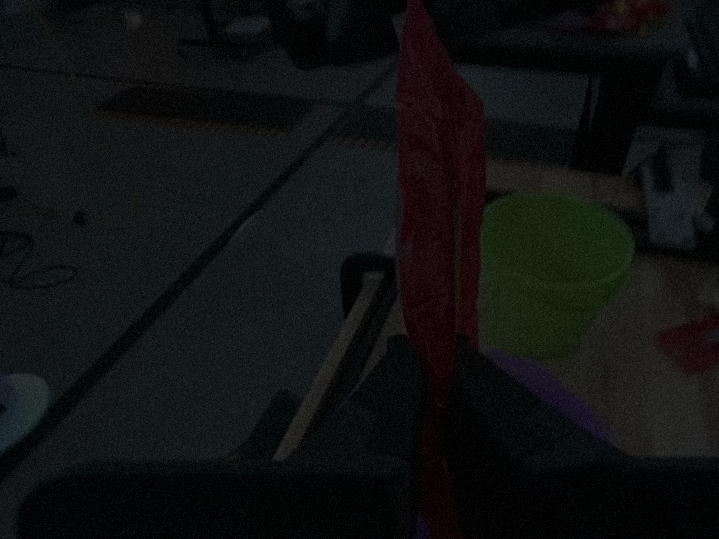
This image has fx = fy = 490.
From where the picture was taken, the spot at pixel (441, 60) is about 103 mm away.
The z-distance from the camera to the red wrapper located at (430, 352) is 91 mm.
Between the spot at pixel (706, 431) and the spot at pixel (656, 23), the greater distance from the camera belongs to the spot at pixel (656, 23).
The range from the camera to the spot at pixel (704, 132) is 774 mm.
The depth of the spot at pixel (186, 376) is 1584 mm.
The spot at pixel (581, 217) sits 495 mm from the camera.
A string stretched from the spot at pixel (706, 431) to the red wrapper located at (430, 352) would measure 451 mm.
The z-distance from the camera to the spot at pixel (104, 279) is 2003 mm.
